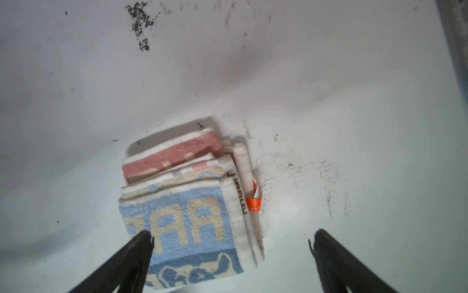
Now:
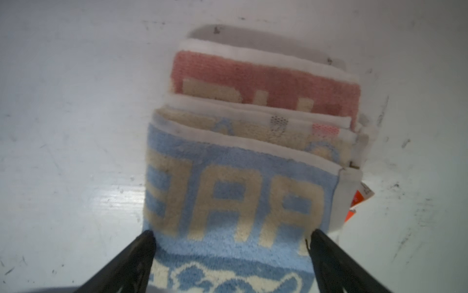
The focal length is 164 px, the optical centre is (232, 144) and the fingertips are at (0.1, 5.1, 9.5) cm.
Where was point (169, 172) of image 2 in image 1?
[133, 224]
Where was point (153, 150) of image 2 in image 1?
[123, 217]
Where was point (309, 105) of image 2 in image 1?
[191, 155]
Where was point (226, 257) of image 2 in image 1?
[180, 257]
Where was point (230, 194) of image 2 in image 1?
[166, 222]
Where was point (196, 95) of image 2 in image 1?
[136, 180]
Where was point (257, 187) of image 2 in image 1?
[179, 212]
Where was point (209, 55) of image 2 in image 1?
[134, 161]
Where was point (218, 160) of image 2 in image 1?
[155, 207]
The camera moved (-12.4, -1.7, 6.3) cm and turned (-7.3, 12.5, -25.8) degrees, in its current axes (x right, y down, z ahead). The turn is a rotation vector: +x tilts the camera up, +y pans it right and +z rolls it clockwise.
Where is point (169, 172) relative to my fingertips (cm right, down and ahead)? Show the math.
Match in image 1: (133, 224)
Lens distortion: small
Without the rotation = (133, 224) rotated by (7.3, -12.5, 25.8) degrees = (56, 147)
Disparity in x = 56 - 169 = -113 px
Pixels from centre = 56 - 232 = -176 px
Depth = (focal length * move right - pixels from centre * move ahead) / disparity = (164 * (-12.4) - (-176) * 6.3) / (-113) = (-2033.6 - (-1108.8)) / (-113) = -924.8 / (-113) = 8.2 cm
Right of the camera = (x - centre x) * depth / focal length = (169 - 232) * 8.2 / 164 = -3.1 cm
Down from the camera = (y - centre y) * depth / focal length = (172 - 144) * 8.2 / 164 = 1.4 cm
From the fingertips = (right, down, depth) - fingertips = (-3.1, 1.4, 8.2) - (0.1, 5.1, 9.5) = (-3.2, -3.7, -1.3) cm
Between the fingers? no
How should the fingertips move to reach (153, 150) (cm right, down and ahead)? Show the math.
Match in image 1: (123, 217)
Lens distortion: small
Without the rotation = (123, 217) rotated by (7.3, -12.5, 25.8) degrees = (45, 134)
Disparity in x = 45 - 153 = -108 px
Pixels from centre = 45 - 232 = -187 px
Depth = (focal length * move right - pixels from centre * move ahead) / disparity = (164 * (-12.4) - (-187) * 6.3) / (-108) = (-2033.6 - (-1178.1)) / (-108) = -855.5 / (-108) = 7.9 cm
Right of the camera = (x - centre x) * depth / focal length = (153 - 232) * 7.9 / 164 = -3.8 cm
Down from the camera = (y - centre y) * depth / focal length = (150 - 144) * 7.9 / 164 = 0.3 cm
From the fingertips = (right, down, depth) - fingertips = (-3.8, 0.3, 7.9) - (0.1, 5.1, 9.5) = (-3.9, -4.8, -1.6) cm
Between the fingers? no
